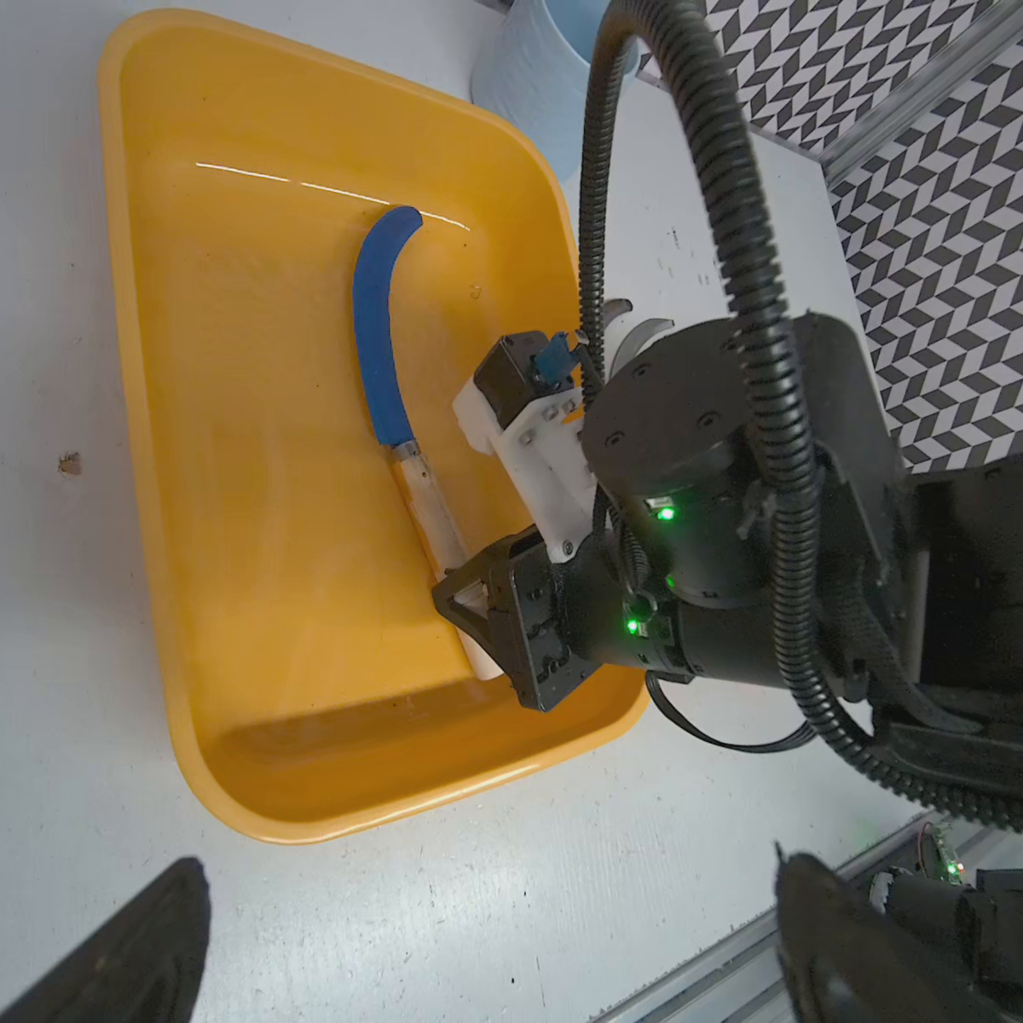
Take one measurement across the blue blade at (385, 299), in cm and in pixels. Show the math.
True span ≈ 14.6 cm
Edge pixels: (379, 442), (389, 210)
Span in pixels = √((389 - 379)² + (442 - 210)²) = 232 px
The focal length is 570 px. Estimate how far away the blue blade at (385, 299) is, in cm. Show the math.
Distance from the camera = focal length × true span / span in pixels = 570 × 14.6 / 232 = 35.9 cm
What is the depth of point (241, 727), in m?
0.278
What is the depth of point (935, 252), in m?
0.656
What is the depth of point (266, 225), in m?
0.334
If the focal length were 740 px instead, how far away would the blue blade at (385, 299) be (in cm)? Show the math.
Distance from the camera = focal length × true span / span in pixels = 740 × 14.6 / 232 = 46.6 cm
